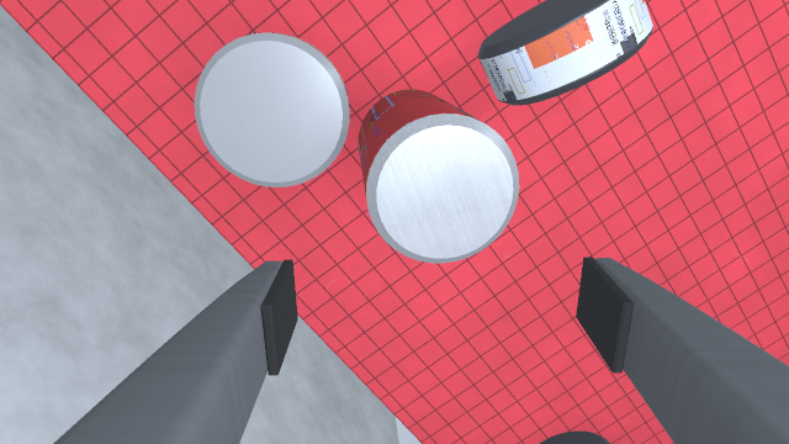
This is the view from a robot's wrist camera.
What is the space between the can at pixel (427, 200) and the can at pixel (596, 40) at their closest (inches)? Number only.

0.8

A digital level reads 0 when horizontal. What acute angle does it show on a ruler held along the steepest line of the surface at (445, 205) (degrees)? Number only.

0

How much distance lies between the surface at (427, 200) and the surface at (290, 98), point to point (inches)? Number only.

4.4

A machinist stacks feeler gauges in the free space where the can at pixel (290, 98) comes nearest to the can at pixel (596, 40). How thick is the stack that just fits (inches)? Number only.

3.0

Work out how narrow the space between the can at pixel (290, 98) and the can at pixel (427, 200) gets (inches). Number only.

0.3

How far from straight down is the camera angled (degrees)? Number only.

20

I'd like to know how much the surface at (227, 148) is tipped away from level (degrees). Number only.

0

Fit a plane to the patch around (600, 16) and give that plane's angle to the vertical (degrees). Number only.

83

